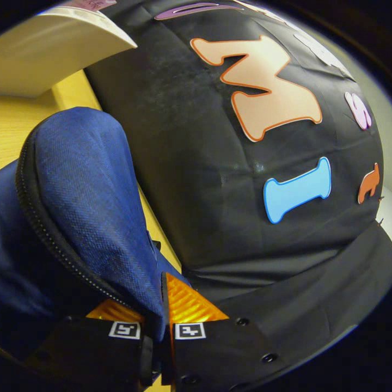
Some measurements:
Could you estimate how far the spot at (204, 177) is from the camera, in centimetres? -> The depth is 47.2 cm.
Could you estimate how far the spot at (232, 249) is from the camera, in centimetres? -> The depth is 56.6 cm.
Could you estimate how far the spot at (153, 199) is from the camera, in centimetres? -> The depth is 50.0 cm.
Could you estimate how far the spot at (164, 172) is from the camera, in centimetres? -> The depth is 46.7 cm.
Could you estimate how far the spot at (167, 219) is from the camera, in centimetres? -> The depth is 52.4 cm.
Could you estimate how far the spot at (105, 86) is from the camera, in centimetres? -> The depth is 36.1 cm.
